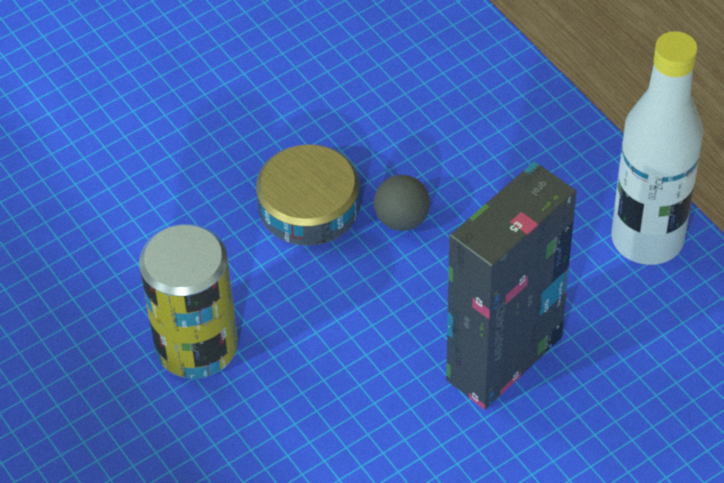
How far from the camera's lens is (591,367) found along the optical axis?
163.0 centimetres

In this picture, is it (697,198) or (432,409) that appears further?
(697,198)

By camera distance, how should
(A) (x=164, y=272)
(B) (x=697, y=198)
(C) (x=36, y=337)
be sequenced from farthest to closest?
(B) (x=697, y=198) → (C) (x=36, y=337) → (A) (x=164, y=272)

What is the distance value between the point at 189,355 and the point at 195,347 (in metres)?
0.012

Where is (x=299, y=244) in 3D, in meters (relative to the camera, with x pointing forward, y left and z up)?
(1.701, 0.051, -0.002)

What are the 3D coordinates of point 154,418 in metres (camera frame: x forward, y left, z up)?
(1.611, 0.161, -0.137)

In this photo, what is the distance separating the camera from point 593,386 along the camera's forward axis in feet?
5.315

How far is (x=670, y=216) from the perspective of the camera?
1.638 m

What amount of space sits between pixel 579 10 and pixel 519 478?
135.9cm

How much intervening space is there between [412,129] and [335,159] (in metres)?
0.094

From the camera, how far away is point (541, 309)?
5.168 ft

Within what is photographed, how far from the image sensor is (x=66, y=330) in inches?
65.41

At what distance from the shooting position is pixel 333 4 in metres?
1.866

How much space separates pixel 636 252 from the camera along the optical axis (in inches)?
66.10

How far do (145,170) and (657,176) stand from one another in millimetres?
441

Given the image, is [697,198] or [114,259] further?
[697,198]

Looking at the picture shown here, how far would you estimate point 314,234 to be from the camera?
5.544 feet

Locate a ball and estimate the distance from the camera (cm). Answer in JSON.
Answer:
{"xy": [402, 202], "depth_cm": 167.9}
